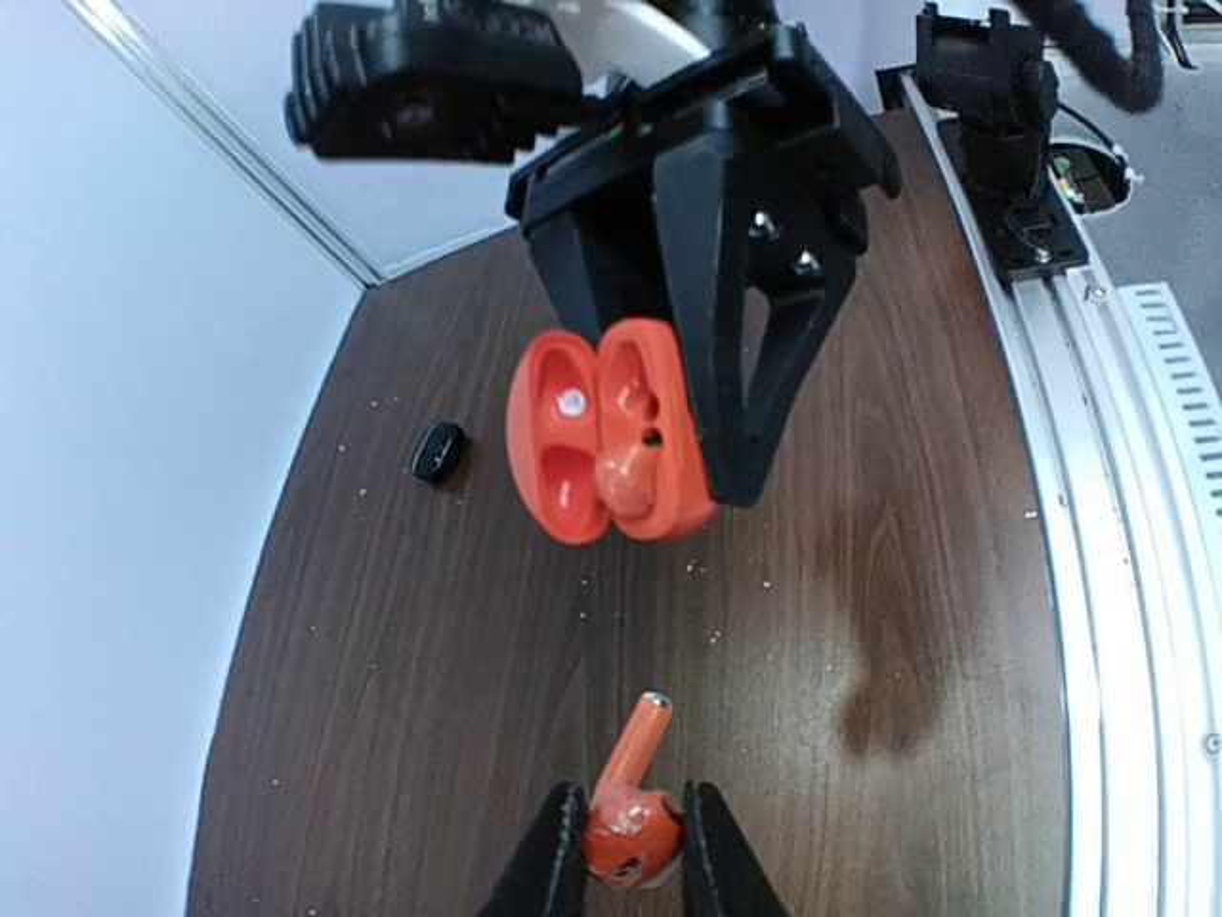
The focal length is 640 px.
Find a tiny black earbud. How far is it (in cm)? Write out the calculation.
Position in the image: (440, 453)
Endpoints: (425, 481), (454, 423)
Size in the image = sqrt((454 - 425)^2 + (481 - 423)^2) = 65 px
Physical size ≈ 5.4 cm
Distance = focal length * physical size / size in the image = 640 * 5.4 / 65 = 53.2 cm
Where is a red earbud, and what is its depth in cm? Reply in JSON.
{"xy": [632, 837], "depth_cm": 8.2}
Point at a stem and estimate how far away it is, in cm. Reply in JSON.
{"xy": [650, 736], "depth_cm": 9.8}
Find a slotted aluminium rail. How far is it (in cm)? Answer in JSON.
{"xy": [1117, 574], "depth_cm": 25.7}
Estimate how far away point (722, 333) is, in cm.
13.2
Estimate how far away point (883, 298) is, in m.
0.41
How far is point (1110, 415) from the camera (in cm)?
29.2
